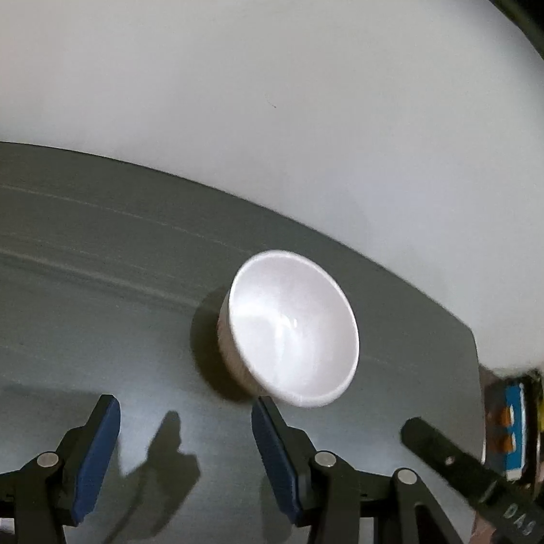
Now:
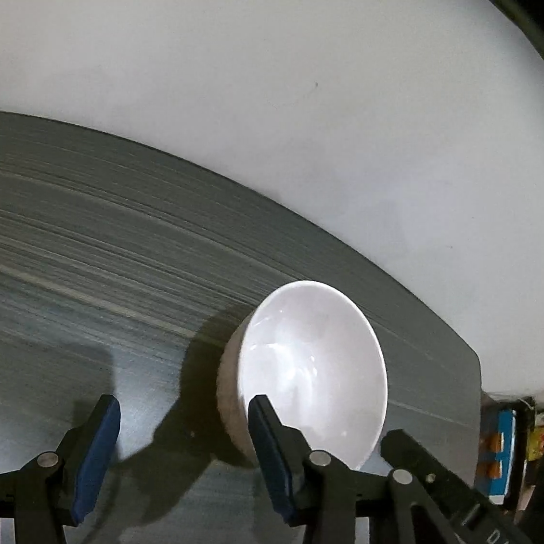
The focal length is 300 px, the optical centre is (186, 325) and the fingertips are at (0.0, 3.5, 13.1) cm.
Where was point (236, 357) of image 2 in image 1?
[227, 321]
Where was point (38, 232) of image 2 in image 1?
[62, 234]
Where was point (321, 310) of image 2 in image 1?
[293, 276]
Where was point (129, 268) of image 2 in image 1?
[138, 259]
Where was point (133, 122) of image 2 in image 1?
[138, 148]
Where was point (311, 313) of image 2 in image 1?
[285, 279]
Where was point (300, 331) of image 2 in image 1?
[279, 296]
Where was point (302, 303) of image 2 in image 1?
[276, 270]
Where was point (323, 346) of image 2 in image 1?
[301, 308]
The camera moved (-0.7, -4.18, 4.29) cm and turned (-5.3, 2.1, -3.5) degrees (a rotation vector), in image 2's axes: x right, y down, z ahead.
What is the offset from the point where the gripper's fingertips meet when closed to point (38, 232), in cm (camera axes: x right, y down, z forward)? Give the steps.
Match in image 1: (62, 234)
Lens distortion: large, but it mostly cancels out here
Without the rotation = (62, 234) rotated by (5.3, -2.1, 3.5) degrees = (51, 193)
Shift in y = 193 - 232 = -39 px
Pixels from centre = 193 - 325 = -132 px
Depth = (focal length × move down - pixels from centre × move ahead) / shift = (300 × (-4.18) - (-132) × 4.29) / (-39) = (-1254 - (-566.28)) / (-39) = -687.72 / (-39) = 17.6 cm
Right of the camera ≈ -10.0 cm
Down from the camera ≈ -6.2 cm
From the fingertips = (right, down, depth) - fingertips = (-10.0, -6.2, 17.6) - (0.0, 3.5, 13.1) = (-10.0, -9.7, 4.5) cm
Between the fingers? no
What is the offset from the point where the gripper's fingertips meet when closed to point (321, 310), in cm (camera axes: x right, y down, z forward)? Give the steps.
Match in image 1: (293, 276)
Lens distortion: small
Without the rotation = (293, 276) rotated by (5.3, -2.1, 3.5) degrees = (286, 254)
Shift in y = 254 - 310 = -56 px
Pixels from centre = 254 - 325 = -71 px
Depth = (focal length × move down - pixels from centre × move ahead) / shift = (300 × (-4.18) - (-71) × 4.29) / (-56) = (-1254 - (-304.59)) / (-56) = -949.41 / (-56) = 17.0 cm
Right of the camera ≈ 8.2 cm
Down from the camera ≈ -0.9 cm
From the fingertips = (right, down, depth) - fingertips = (8.2, -0.9, 17.0) - (0.0, 3.5, 13.1) = (8.2, -4.4, 3.9) cm
Between the fingers? no
